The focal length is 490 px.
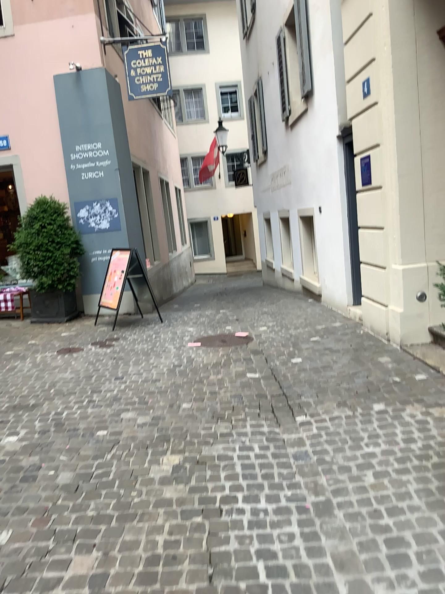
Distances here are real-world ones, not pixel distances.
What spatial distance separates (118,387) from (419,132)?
3412mm

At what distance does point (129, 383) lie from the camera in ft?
14.5

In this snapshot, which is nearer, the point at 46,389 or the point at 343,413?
the point at 343,413

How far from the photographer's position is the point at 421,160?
4.29 m

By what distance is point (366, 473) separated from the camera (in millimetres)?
2691

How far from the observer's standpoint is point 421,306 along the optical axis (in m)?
4.43

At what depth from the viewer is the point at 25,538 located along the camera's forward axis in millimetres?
2336

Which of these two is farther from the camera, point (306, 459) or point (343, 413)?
point (343, 413)

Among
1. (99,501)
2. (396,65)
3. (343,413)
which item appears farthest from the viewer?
(396,65)

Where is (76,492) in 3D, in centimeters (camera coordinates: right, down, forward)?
(-79, 110, 269)

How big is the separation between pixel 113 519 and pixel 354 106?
4174 mm

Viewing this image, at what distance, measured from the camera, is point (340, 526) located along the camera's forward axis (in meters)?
2.30

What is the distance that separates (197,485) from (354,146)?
3.64m

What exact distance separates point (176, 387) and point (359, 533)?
2.25m

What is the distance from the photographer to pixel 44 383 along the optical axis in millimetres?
4500

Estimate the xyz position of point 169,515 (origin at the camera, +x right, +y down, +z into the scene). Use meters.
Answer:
(-0.26, 1.11, 2.45)

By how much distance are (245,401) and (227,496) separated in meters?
1.28

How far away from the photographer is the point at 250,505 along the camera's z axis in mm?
2500

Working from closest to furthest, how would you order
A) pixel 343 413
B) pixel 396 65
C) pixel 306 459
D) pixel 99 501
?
pixel 99 501
pixel 306 459
pixel 343 413
pixel 396 65

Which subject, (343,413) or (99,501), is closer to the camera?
(99,501)

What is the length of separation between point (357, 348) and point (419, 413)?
1.53 meters

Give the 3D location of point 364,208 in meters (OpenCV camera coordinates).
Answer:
(1.43, -0.82, 4.97)

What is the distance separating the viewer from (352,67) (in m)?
4.76
